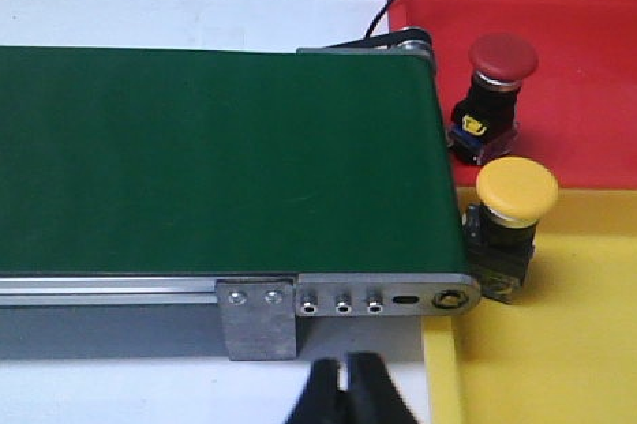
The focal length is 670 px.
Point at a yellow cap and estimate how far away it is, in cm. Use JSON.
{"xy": [516, 186], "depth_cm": 31.1}
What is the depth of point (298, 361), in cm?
33.8
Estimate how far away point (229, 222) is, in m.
0.299
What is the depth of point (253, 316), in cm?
30.1
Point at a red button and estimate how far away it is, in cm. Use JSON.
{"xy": [501, 56], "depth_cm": 37.0}
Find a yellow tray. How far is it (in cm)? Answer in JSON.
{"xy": [610, 405], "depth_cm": 32.8}
